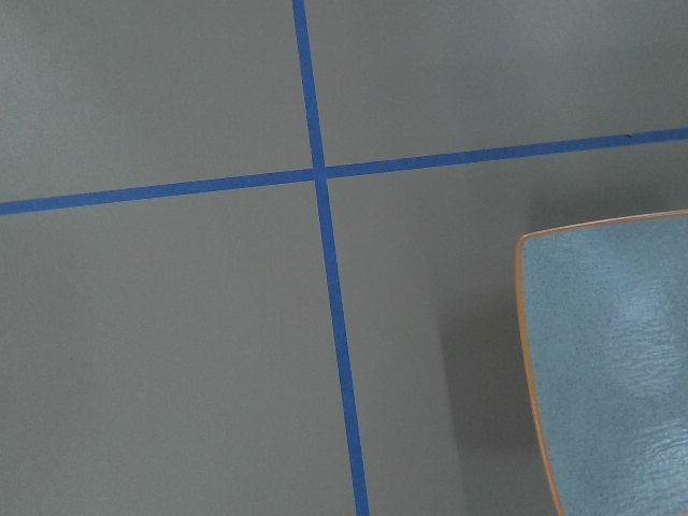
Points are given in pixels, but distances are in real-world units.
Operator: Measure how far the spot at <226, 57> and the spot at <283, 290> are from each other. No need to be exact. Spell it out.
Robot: two hundred one millimetres
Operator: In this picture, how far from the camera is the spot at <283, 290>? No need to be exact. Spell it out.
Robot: four hundred one millimetres
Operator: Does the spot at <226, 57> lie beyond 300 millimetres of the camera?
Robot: yes
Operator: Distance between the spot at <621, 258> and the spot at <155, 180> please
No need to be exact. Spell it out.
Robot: three hundred sixty-five millimetres
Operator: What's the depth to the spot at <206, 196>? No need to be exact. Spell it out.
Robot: four hundred four millimetres
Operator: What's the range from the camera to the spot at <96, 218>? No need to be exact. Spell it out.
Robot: three hundred ninety-seven millimetres
